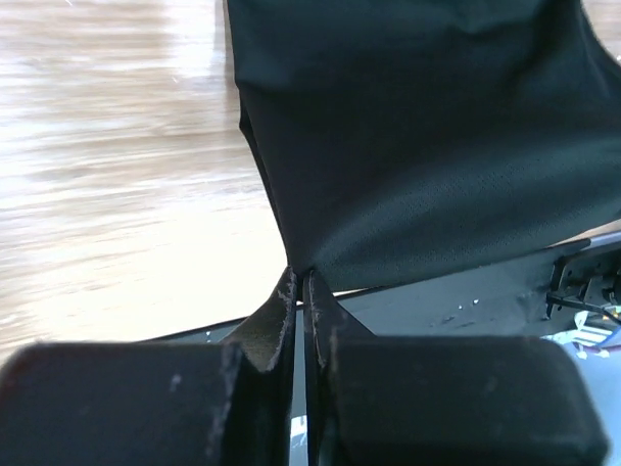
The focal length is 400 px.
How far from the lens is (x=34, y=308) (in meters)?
0.224

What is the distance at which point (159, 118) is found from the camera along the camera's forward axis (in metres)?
0.209

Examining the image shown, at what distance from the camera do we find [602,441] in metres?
0.030

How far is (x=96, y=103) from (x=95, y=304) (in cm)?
11.5

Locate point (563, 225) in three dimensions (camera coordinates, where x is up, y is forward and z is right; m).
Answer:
(0.004, 0.188, 0.120)

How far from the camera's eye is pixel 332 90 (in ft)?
0.707

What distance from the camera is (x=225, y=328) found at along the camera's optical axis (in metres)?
0.275

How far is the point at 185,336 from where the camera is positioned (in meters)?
0.266

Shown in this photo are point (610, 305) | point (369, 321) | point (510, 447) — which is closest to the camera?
point (510, 447)

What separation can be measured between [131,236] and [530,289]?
13.78 inches

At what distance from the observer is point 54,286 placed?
0.223 metres

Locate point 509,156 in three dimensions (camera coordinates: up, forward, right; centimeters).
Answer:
(3.4, 17.8, 8.9)

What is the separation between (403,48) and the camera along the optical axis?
0.230 meters

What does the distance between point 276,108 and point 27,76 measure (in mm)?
115

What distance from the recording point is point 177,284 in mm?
250

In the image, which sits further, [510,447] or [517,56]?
[517,56]

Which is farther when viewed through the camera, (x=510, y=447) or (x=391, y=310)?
(x=391, y=310)

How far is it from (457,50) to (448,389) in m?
0.251

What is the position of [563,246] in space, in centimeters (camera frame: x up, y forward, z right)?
(-1.3, 37.1, 23.6)

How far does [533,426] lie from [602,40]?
1.212 feet

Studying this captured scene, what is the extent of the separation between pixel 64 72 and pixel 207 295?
14.7 cm

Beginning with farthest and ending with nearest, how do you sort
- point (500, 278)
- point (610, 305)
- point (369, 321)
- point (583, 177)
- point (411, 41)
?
point (610, 305) > point (500, 278) > point (369, 321) > point (411, 41) > point (583, 177)
